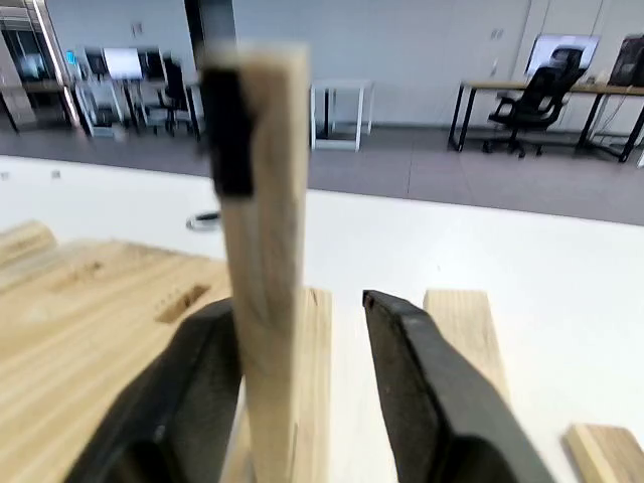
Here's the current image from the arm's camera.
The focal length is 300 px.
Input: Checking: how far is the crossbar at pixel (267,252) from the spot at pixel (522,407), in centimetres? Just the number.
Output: 19.2
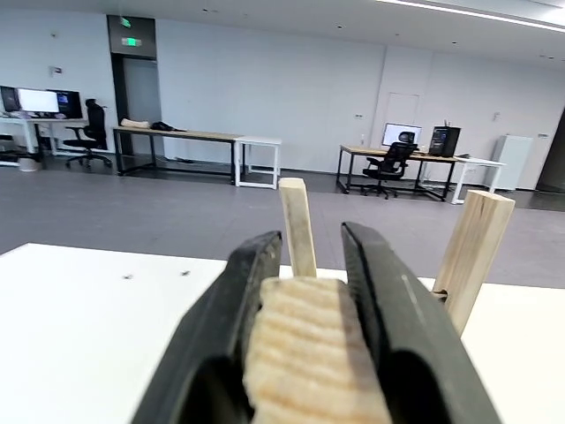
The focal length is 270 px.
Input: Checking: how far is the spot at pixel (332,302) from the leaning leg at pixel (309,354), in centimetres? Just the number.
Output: 1.5
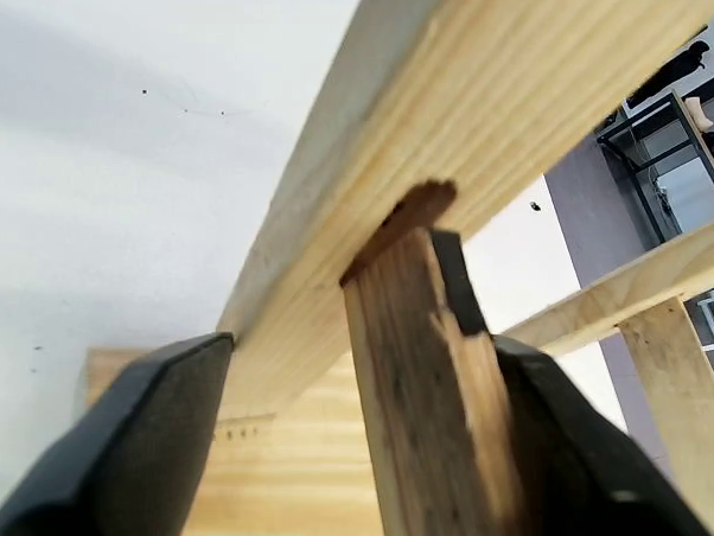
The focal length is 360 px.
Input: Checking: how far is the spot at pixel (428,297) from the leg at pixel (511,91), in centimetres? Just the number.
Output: 3.5
